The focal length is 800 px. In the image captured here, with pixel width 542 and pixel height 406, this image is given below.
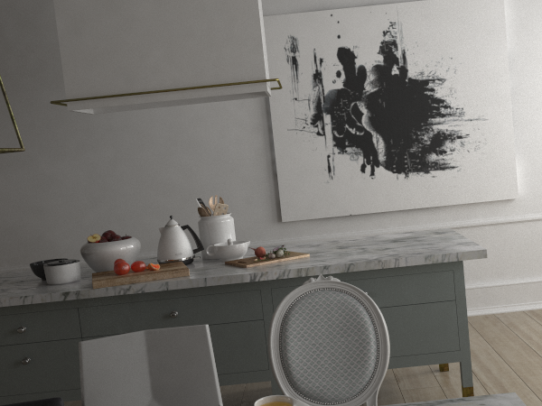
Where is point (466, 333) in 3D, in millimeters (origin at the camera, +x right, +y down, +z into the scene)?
(839, 560, 3382)

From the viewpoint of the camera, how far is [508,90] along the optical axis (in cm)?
509

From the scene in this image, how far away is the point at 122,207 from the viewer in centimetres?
530

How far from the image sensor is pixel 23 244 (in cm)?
534

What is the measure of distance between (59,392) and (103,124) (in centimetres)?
223

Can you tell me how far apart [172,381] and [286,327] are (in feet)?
1.19

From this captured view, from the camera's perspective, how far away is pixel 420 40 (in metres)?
5.09

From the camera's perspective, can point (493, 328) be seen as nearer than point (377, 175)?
Yes

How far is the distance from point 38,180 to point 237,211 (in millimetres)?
1304

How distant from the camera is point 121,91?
365 cm

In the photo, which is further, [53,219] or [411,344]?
[53,219]

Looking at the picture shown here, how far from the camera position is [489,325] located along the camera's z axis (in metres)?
4.90

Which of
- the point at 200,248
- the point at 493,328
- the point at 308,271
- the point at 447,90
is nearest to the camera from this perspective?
the point at 308,271

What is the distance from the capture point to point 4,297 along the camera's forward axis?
338 centimetres

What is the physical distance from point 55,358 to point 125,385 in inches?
51.0

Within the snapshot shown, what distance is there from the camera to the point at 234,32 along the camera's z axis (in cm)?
361

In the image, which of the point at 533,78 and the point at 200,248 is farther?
the point at 533,78

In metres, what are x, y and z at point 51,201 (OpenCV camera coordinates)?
(-1.43, -0.01, 5.31)

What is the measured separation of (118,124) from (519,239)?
272cm

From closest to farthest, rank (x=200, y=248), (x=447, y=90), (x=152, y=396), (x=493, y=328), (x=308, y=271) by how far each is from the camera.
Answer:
1. (x=152, y=396)
2. (x=308, y=271)
3. (x=200, y=248)
4. (x=493, y=328)
5. (x=447, y=90)

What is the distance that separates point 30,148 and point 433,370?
9.66ft

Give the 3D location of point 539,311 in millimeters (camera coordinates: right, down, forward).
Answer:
(1747, 707, 5104)

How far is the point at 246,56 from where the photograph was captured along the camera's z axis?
11.9ft
